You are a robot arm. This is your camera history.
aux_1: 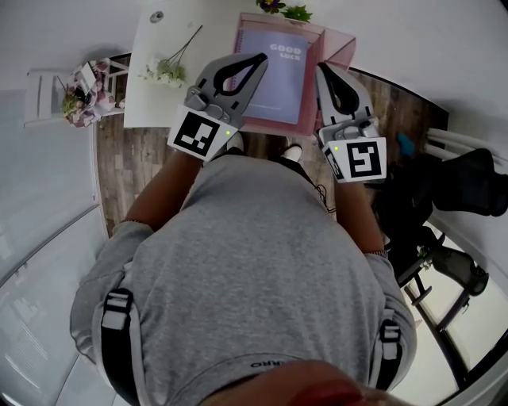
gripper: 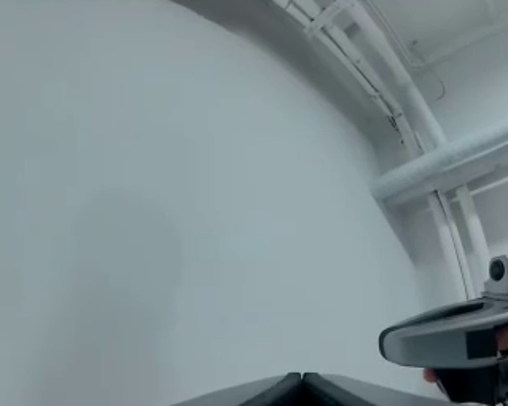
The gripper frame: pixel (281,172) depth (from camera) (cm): 83
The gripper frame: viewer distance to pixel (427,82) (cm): 145
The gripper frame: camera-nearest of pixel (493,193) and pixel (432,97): pixel (493,193)
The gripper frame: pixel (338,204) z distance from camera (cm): 99
